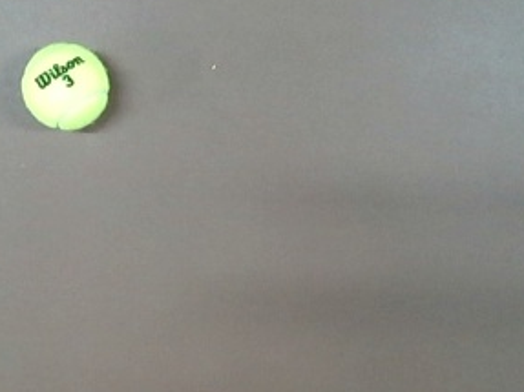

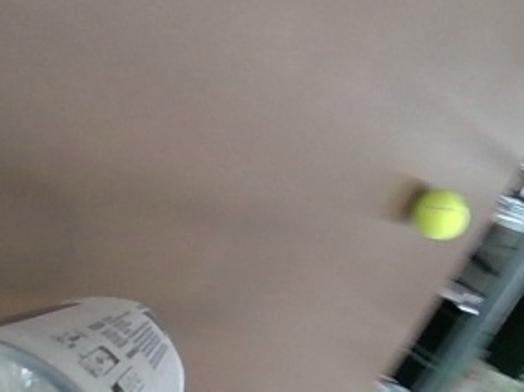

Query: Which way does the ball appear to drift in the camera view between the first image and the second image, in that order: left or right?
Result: right
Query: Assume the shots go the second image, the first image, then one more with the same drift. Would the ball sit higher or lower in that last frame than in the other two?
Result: higher
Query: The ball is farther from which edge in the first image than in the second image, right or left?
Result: right
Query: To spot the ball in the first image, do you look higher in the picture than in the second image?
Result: yes
